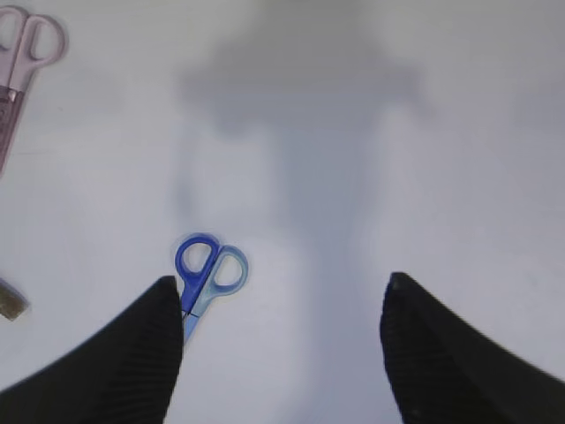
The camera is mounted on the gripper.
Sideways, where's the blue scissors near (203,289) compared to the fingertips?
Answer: Centering the tool tip on the blue scissors near (203,289) calls for a sideways translation of 5 cm left.
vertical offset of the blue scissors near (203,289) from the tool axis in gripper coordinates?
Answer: The up/down move of the end effector in its own frame that lines it up with the blue scissors near (203,289) is 12 cm down.
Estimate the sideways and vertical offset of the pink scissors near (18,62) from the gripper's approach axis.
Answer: To center the pink scissors near (18,62) on the tool axis, the gripper moves 18 cm left and 3 cm up.
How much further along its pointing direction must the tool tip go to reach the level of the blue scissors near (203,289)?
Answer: For the fingertips to be even with the blue scissors near (203,289), the arm must advance 16 cm.
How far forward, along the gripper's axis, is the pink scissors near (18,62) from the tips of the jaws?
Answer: The approach depth from the fingertips to the pink scissors near (18,62) is about 22 cm.
